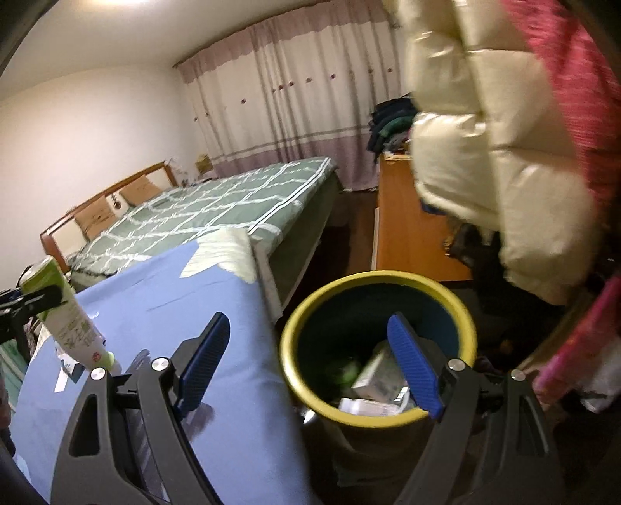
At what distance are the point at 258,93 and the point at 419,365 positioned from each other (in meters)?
3.284

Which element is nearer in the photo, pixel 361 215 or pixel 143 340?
pixel 143 340

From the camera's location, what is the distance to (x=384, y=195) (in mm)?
983

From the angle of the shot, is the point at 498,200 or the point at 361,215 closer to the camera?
the point at 498,200

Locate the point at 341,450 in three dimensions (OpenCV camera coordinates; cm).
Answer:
(6.3, 36.7, 33.4)

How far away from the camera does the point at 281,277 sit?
103.5 centimetres

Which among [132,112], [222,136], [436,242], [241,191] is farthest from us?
[222,136]

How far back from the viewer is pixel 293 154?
2.827m

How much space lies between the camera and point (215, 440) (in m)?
0.140

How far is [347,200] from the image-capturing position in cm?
277.6

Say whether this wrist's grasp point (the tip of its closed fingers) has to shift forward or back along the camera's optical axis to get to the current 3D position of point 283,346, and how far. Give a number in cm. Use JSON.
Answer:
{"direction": "forward", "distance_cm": 14.3}

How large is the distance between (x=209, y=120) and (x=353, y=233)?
263.3 cm

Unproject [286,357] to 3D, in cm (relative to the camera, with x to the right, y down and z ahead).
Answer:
(-2.4, 11.9, 25.8)

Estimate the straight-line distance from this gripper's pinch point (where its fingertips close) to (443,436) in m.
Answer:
0.095

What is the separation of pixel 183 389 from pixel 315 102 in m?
3.003

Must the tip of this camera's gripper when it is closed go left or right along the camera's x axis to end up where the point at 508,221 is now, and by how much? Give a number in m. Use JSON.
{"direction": "right", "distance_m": 0.164}

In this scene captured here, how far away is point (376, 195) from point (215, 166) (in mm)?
2334

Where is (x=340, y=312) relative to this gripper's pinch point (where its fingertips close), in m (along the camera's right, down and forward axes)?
(0.049, 0.053, 0.232)

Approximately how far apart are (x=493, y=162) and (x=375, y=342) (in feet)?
1.106

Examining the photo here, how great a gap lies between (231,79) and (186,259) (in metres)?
3.230

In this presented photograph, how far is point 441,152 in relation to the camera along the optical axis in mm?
206

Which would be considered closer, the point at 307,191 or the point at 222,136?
the point at 307,191

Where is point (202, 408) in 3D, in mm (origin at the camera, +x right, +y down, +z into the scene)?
(-95, 140, 168)

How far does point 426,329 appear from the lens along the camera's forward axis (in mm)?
324

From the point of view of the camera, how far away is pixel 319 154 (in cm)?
272.5

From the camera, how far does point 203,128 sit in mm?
2934

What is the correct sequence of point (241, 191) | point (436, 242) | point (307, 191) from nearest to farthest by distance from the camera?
point (436, 242) → point (307, 191) → point (241, 191)
